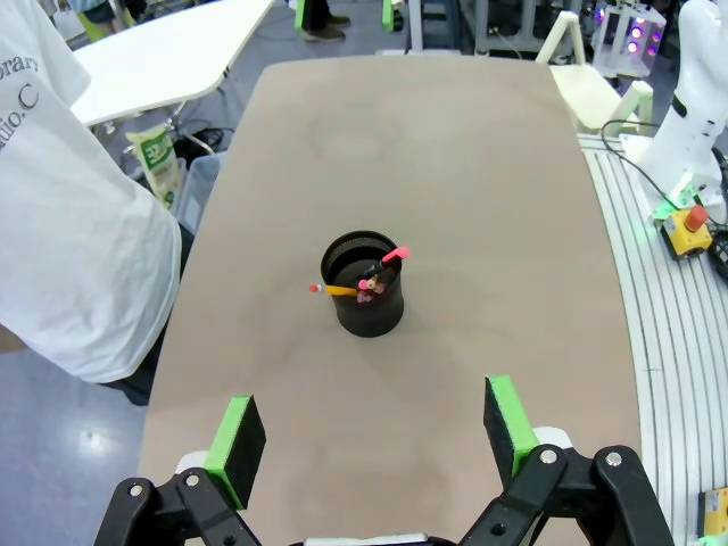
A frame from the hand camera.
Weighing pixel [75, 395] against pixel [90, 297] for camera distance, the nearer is pixel [90, 297].
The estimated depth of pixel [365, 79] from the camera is 0.73 m.
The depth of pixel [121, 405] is 1.43 m.
